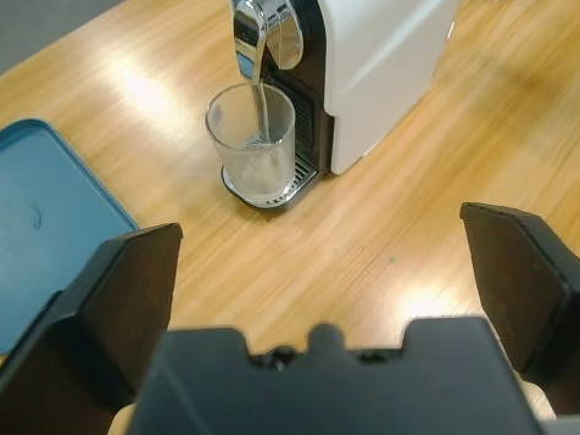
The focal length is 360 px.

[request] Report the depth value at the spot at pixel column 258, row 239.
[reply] 0.373 m
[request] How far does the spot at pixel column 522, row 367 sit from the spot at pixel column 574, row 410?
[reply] 0.014 m
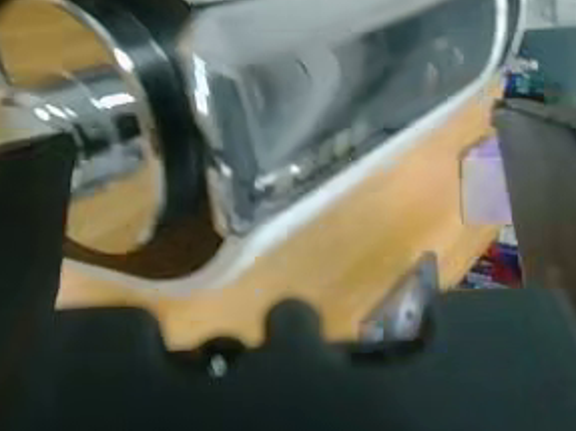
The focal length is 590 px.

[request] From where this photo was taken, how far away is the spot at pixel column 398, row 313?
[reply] 0.676 m
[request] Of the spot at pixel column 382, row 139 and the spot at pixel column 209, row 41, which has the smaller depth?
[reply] the spot at pixel column 209, row 41
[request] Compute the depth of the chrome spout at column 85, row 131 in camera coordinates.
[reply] 0.122 m
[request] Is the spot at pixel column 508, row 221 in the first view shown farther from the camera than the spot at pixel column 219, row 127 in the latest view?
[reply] no
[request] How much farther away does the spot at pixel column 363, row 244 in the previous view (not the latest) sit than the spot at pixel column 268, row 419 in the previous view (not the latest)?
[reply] 0.320 m
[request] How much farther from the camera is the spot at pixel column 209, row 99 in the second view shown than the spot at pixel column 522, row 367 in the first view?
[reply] 0.034 m
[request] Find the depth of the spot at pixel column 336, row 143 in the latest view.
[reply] 0.146 m
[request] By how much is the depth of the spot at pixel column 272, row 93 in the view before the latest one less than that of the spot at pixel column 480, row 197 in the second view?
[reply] 0.539 m
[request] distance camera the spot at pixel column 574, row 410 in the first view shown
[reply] 0.069 m
